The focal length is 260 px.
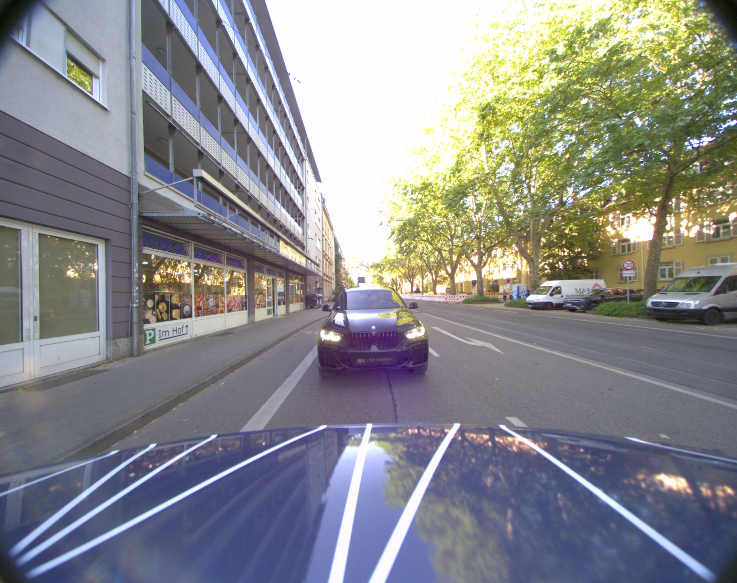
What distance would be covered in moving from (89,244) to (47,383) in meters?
2.46

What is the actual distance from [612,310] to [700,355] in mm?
10861

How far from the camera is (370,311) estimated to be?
24.6 ft

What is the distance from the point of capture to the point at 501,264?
164 ft

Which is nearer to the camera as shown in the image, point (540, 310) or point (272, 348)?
point (272, 348)

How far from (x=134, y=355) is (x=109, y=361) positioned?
43cm

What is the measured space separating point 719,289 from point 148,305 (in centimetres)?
2057

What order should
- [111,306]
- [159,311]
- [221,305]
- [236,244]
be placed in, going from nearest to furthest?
[111,306]
[159,311]
[236,244]
[221,305]

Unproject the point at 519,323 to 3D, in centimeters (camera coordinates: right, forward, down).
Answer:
(714, 1235, 139)

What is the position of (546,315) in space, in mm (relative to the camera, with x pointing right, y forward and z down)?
(11419, 16755, 1366)

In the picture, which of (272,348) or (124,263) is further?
(272,348)

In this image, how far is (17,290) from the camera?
3.86 metres

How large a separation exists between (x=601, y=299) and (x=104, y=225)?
78.3 feet

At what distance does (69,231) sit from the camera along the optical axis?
4.46 meters

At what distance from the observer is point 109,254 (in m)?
5.20

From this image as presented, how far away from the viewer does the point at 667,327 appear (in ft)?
37.7

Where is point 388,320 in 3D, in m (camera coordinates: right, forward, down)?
(0.36, 5.02, 0.51)

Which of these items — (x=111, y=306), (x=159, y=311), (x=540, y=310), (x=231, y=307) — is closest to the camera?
(x=111, y=306)

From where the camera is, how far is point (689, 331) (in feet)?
33.8

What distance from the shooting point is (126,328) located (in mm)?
5517

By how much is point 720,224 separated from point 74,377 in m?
38.2

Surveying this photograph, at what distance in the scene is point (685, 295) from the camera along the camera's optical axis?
11.4 m

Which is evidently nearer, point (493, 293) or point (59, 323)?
point (59, 323)
